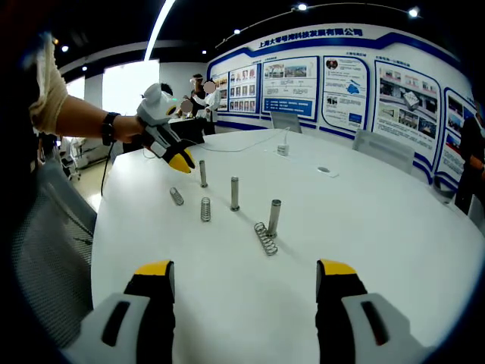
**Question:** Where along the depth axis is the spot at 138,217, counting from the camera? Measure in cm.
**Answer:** Approximately 23.2 centimeters.

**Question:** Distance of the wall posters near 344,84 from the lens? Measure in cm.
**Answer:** Approximately 144.1 centimeters.

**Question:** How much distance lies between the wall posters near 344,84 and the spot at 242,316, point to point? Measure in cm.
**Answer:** Approximately 234.5 centimeters.

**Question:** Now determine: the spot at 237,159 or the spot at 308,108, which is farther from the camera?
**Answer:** The spot at 308,108.

